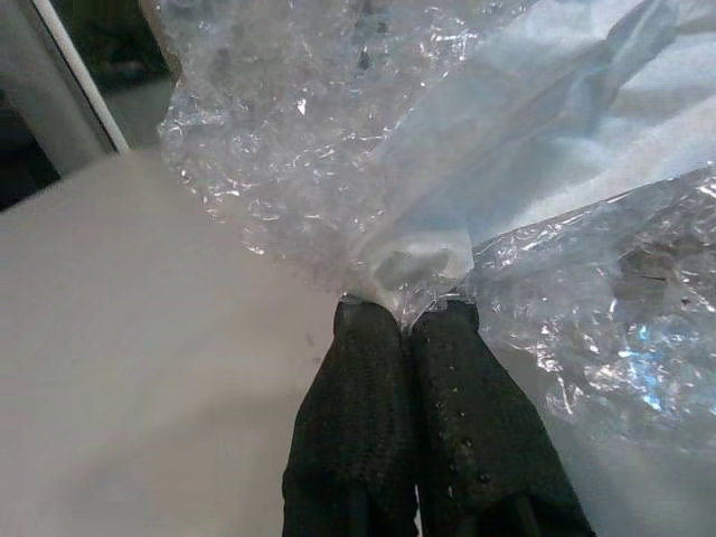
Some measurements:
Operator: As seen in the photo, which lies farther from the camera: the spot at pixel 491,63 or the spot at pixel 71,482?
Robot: The spot at pixel 71,482
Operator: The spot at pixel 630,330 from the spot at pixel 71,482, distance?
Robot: Approx. 20.1 centimeters
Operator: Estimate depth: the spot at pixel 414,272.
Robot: Approx. 8.6 centimeters
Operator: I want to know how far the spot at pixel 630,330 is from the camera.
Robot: Approx. 9.3 centimeters
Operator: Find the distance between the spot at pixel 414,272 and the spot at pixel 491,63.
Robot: Approx. 4.2 centimeters
